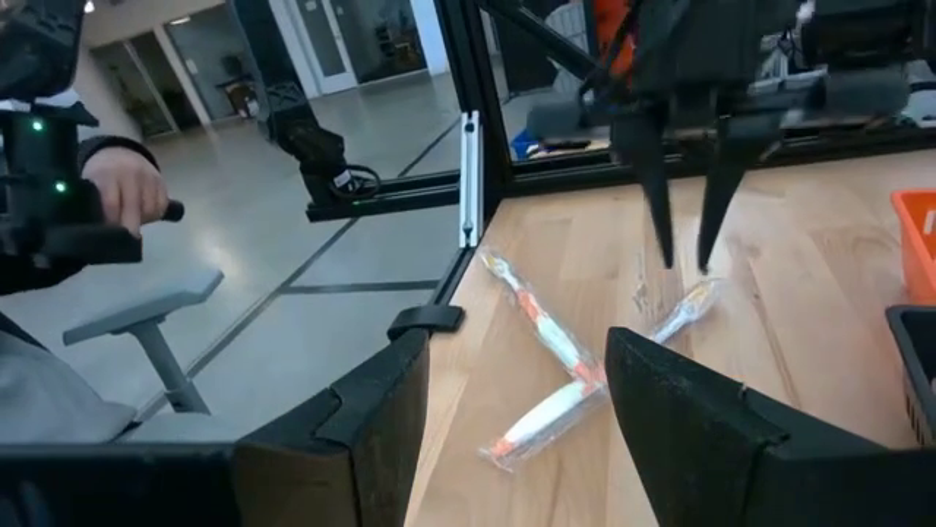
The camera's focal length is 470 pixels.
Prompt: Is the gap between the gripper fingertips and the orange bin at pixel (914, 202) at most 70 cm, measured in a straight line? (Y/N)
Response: Y

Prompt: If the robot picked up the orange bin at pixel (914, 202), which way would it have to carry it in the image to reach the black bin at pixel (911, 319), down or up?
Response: down

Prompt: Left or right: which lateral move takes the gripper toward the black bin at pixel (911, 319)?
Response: right

